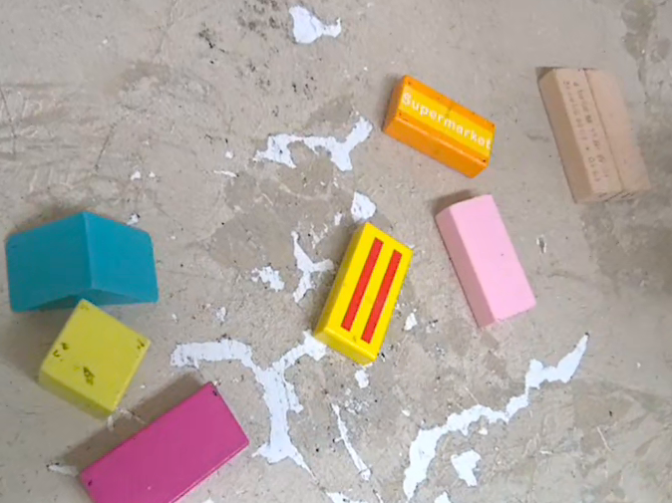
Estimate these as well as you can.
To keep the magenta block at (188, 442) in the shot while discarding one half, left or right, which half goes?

right

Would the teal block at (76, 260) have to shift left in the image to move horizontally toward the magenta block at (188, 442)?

no

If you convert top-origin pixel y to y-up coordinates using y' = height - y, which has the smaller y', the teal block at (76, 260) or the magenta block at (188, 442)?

the magenta block

